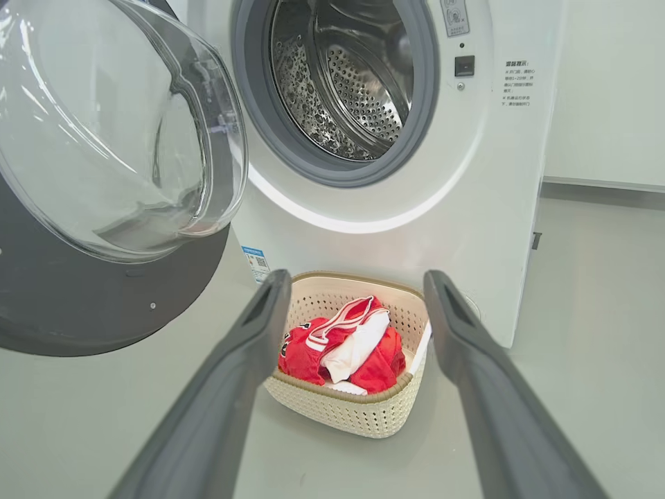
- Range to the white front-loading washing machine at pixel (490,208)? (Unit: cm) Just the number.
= 45.8
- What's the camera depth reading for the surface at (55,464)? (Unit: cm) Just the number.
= 55.1
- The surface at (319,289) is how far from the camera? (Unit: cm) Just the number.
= 63.7
